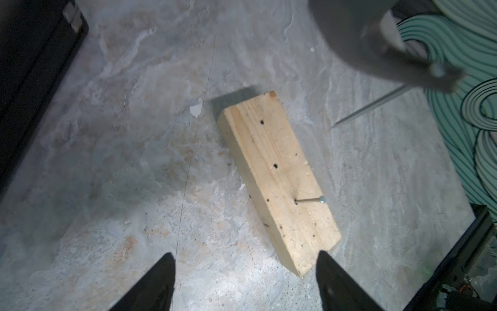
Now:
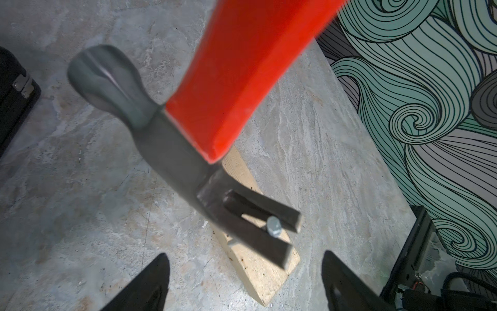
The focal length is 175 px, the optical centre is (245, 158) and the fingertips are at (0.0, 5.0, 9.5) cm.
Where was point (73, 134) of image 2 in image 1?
[118, 78]
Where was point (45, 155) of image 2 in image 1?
[94, 95]
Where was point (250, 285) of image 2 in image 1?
[287, 254]
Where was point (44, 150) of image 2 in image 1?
[92, 91]
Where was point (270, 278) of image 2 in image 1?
[308, 251]
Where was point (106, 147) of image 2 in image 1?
[149, 94]
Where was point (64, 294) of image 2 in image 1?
[113, 229]
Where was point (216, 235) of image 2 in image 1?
[253, 199]
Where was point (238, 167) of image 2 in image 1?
[283, 130]
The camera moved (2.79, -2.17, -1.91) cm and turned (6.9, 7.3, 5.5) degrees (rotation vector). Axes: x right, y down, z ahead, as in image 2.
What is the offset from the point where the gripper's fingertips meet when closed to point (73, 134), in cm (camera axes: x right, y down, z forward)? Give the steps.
Match in image 1: (118, 78)
Lens distortion: small, but non-square pixels can throw off triangulation
Depth: about 21.3 cm
Right of the camera: about -21.1 cm
Down from the camera: about -2.8 cm
From the fingertips = (right, down, depth) - fingertips = (-21.1, -2.8, 21.3) - (0.0, 5.0, 9.5) = (-21.1, -7.8, 11.8) cm
If I closed now, would that point be between the fingertips? no
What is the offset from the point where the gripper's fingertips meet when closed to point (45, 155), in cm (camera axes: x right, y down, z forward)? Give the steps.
Match in image 1: (94, 95)
Lens distortion: small, but non-square pixels can throw off triangulation
Depth: about 19.7 cm
Right of the camera = (x - centre x) * depth / focal length = (45 - 245) * 19.7 / 175 = -22.5 cm
Down from the camera = (y - centre y) * depth / focal length = (155 - 158) * 19.7 / 175 = -0.3 cm
From the fingertips = (right, down, depth) - fingertips = (-22.5, -0.3, 19.7) - (0.0, 5.0, 9.5) = (-22.5, -5.3, 10.2) cm
If I closed now, would that point be between the fingertips? no
